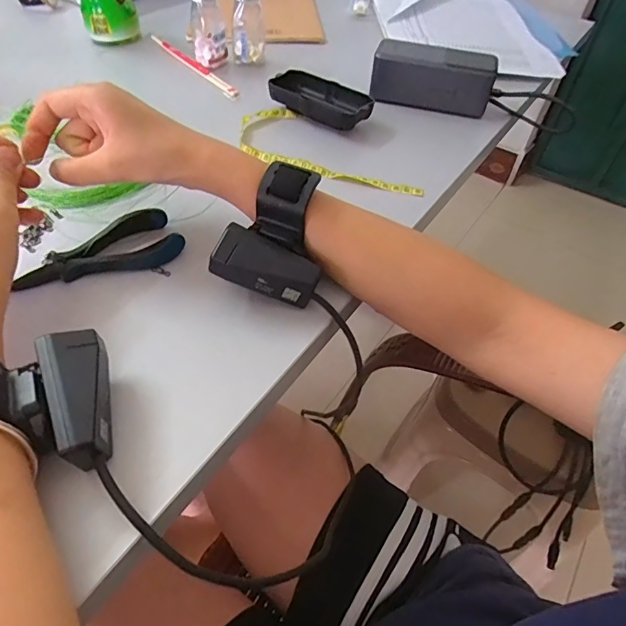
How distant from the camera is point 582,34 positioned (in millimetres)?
714

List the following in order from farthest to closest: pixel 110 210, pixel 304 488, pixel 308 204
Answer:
pixel 304 488
pixel 110 210
pixel 308 204

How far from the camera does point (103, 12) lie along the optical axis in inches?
21.78

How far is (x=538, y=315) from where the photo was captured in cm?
29.0

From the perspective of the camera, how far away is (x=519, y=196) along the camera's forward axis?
1384 millimetres

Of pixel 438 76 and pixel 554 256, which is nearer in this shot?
pixel 438 76

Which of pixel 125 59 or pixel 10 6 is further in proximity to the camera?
pixel 10 6

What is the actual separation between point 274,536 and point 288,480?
2.07 inches

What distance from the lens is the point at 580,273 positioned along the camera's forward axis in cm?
134.5

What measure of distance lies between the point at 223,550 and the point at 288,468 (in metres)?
0.13

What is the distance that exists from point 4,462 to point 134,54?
1.728 ft

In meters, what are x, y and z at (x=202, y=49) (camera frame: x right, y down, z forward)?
(-0.128, -0.304, 0.538)

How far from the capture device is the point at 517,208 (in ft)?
4.45

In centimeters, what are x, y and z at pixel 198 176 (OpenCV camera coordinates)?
(-7.6, -9.1, 31.0)

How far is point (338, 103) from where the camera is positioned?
491 millimetres

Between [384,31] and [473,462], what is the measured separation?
1.951ft

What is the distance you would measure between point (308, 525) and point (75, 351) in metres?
0.30

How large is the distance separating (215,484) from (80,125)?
0.35 metres

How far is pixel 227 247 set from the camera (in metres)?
0.30

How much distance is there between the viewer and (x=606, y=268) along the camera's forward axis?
49.98 inches

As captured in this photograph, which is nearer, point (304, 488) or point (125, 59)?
point (304, 488)

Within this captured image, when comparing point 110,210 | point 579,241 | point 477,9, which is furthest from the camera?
point 579,241

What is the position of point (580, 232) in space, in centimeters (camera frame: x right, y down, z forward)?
(73.5, -22.2, 128.4)
